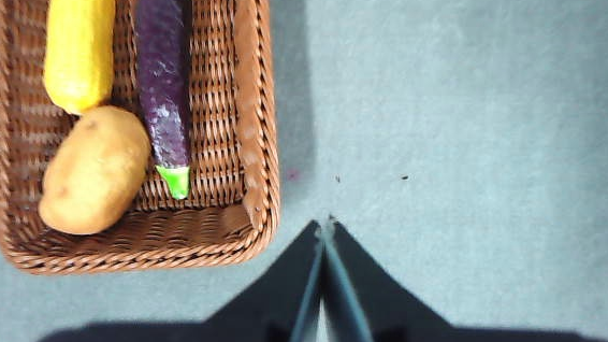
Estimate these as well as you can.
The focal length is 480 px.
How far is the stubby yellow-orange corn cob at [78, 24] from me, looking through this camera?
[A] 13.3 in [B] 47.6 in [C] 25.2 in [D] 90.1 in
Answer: A
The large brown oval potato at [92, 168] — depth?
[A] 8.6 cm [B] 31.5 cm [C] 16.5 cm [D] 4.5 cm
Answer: B
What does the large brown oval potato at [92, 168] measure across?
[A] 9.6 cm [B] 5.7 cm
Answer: B
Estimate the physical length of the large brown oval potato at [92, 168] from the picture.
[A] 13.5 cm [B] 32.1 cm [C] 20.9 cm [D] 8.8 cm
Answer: D
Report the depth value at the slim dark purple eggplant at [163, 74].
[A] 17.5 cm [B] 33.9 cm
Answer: B
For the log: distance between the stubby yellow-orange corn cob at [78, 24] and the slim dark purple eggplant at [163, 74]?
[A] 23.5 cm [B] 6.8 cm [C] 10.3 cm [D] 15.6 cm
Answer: B
